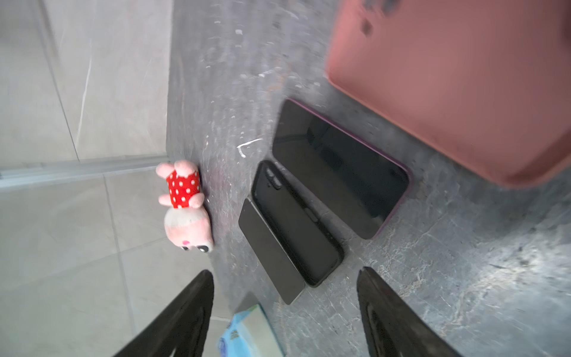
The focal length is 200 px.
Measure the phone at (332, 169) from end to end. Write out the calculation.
Actual size ≈ 15.2 cm
Edges: (275, 134), (395, 209)
Size in the image = √((395 - 275)² + (209 - 134)²) = 142 px
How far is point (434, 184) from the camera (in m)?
0.141
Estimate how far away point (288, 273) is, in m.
0.273
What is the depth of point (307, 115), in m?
0.211
